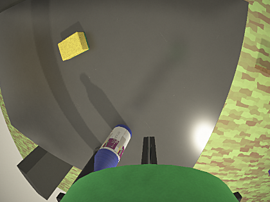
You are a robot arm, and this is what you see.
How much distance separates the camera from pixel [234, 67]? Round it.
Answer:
roughly 29 centimeters
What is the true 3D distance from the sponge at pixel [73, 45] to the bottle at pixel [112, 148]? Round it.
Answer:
roughly 31 centimeters
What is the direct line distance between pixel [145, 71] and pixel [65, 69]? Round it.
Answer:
roughly 28 centimeters
